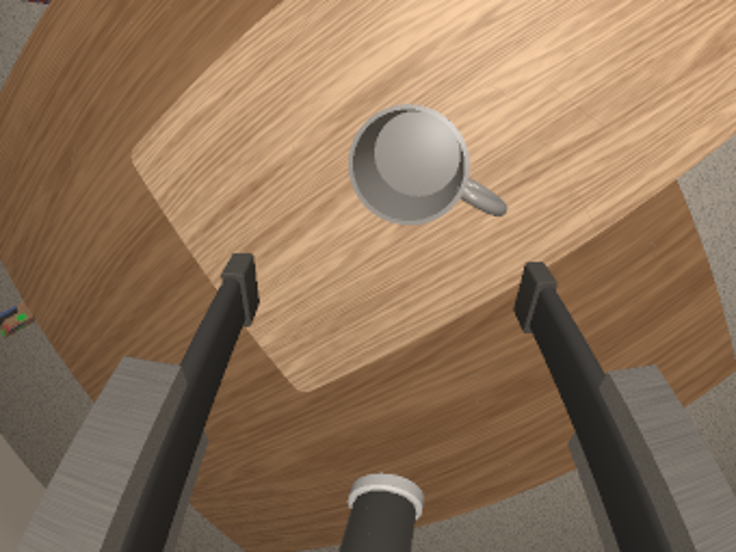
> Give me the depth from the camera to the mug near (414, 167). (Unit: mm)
312 millimetres.
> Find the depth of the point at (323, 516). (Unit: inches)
20.0 inches.
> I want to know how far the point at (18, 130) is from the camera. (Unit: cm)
38.4 centimetres.
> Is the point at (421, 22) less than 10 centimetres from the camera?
No.
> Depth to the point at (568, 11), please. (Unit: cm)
24.5 centimetres.
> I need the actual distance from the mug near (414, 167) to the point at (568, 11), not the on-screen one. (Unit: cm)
17.9 centimetres.
